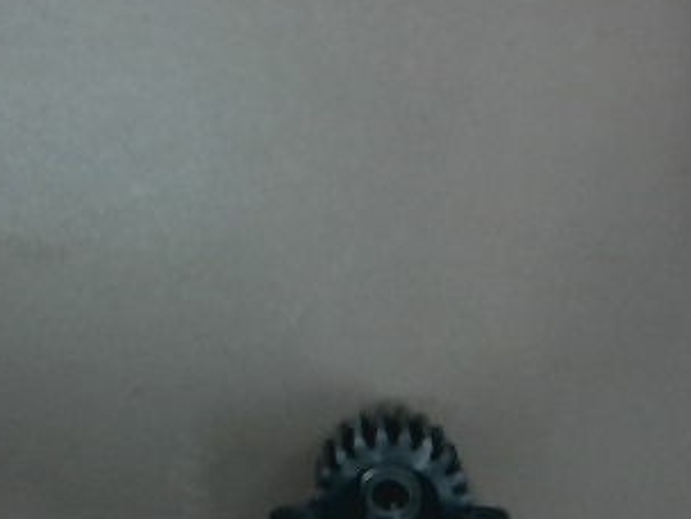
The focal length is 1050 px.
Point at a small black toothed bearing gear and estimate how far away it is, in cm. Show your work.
Location: (394, 499)
Edge pixels: (319, 490), (467, 490)
Size in the image = 467 − 319 = 148 px
True size ≈ 2.2 cm
Depth = focal length × true size / size in the image = 1050 × 2.2 / 148 = 15.6 cm
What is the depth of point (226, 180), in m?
0.15
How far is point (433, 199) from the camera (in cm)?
15.4
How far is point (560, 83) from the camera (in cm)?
15.1
